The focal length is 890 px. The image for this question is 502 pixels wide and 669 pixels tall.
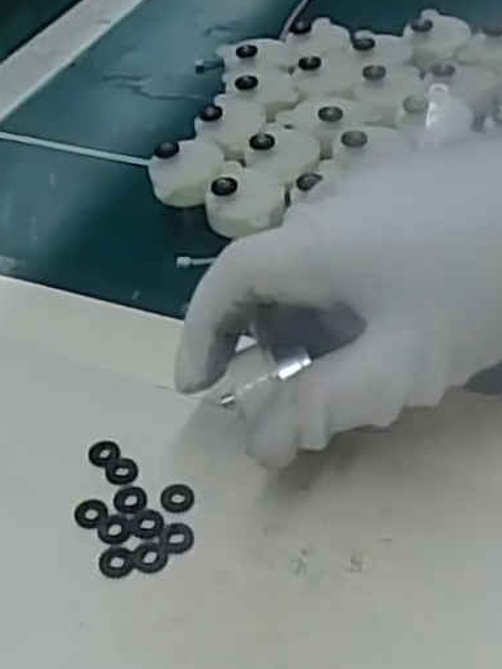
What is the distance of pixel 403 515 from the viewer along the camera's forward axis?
0.272 m

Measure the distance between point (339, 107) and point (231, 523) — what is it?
0.208 metres

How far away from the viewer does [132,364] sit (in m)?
0.327

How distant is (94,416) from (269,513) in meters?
0.075

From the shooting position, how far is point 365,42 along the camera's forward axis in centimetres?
43.4

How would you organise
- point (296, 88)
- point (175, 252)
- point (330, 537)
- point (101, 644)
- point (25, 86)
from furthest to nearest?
point (25, 86) → point (296, 88) → point (175, 252) → point (330, 537) → point (101, 644)

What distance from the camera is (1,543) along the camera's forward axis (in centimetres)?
27.1

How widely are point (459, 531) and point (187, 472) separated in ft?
0.283

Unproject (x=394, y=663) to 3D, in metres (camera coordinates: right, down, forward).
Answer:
(0.038, 0.088, 0.236)

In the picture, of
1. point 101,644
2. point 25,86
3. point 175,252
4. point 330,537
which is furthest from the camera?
point 25,86

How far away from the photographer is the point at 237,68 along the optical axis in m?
0.439

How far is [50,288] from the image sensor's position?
1.184 ft

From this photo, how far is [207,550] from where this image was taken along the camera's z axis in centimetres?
26.6

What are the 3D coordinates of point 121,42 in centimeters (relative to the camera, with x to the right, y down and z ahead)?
(-7.5, -16.9, 52.3)

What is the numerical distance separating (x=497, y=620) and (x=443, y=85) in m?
0.245

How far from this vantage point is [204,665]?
23.7 cm

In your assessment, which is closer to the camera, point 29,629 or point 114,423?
point 29,629

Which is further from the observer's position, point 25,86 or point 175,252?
point 25,86

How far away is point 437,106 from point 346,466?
0.180m

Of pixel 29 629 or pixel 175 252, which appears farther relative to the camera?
pixel 175 252

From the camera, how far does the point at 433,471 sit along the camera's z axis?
0.941 ft

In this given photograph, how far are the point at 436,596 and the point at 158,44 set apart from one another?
1.203 ft

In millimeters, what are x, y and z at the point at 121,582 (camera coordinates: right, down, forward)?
(-38, 73, 258)
